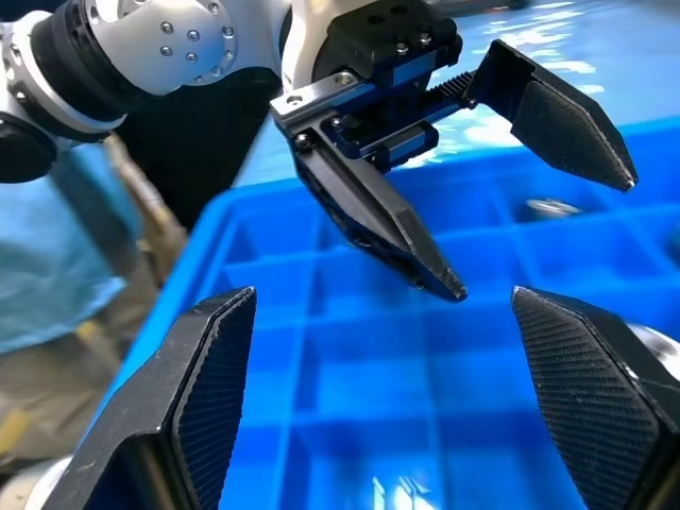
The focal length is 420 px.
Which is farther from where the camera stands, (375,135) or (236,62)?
(236,62)

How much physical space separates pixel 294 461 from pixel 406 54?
148mm

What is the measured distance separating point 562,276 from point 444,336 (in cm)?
7.2

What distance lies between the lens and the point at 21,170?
9.36 inches

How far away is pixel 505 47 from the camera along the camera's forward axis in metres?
0.152

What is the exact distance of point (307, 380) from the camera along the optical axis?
7.05 inches

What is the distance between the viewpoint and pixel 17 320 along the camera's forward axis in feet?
2.279

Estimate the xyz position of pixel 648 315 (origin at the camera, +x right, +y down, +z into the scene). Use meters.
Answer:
(0.134, 0.024, 0.174)

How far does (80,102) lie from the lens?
0.214 metres

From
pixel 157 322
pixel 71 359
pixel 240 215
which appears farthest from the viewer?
pixel 71 359

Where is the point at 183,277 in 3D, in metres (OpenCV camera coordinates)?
(-0.073, 0.010, 0.205)

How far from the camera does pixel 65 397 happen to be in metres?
0.809

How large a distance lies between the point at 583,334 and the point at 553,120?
8.9 cm

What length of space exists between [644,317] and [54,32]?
0.295 m

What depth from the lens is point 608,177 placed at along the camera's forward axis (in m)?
0.124

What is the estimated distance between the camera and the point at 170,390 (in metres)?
0.064

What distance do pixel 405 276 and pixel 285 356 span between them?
8.7 centimetres

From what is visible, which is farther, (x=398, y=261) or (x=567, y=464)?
(x=398, y=261)

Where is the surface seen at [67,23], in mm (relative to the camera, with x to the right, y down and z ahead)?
(-122, -108, 192)

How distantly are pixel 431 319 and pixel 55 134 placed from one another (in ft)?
0.741

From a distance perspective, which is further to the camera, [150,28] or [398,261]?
[150,28]

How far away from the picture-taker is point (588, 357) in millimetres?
74

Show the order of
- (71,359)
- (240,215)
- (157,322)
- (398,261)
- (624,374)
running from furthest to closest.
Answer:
(71,359)
(240,215)
(157,322)
(398,261)
(624,374)
